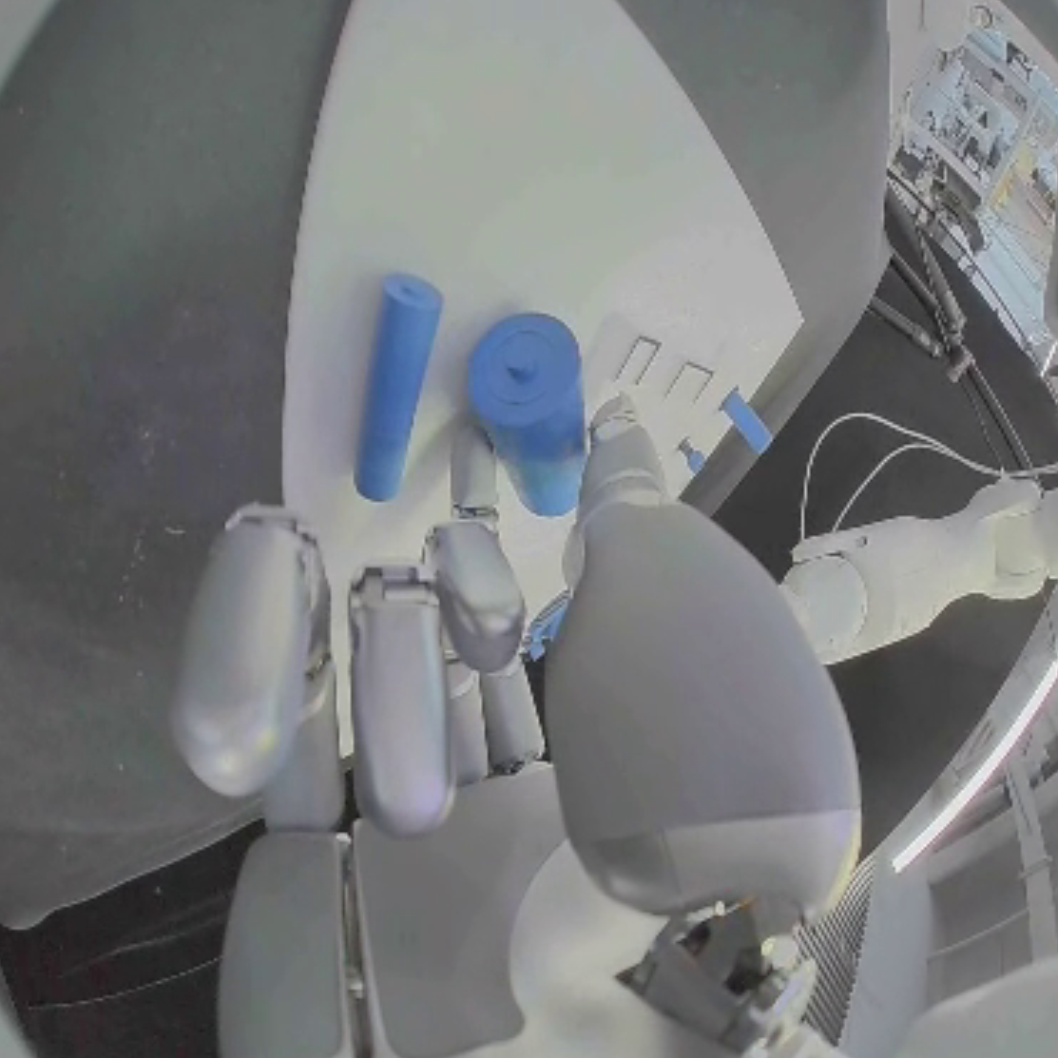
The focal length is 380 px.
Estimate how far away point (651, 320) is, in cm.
15.4
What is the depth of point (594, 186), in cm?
9.2
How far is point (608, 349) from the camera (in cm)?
14.8
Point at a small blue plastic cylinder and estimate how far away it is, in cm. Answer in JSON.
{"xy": [409, 315], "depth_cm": 7.2}
